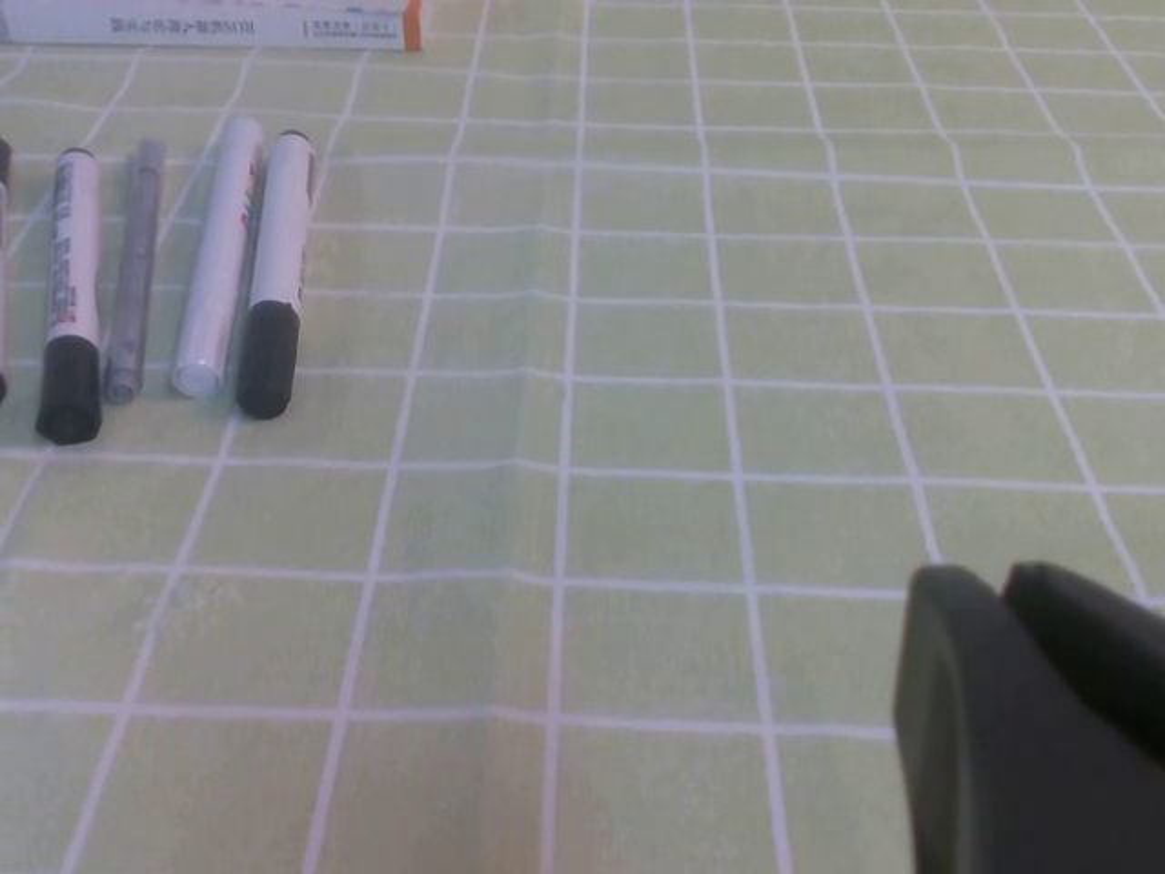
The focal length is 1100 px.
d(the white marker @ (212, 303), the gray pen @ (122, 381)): 3.8 cm.
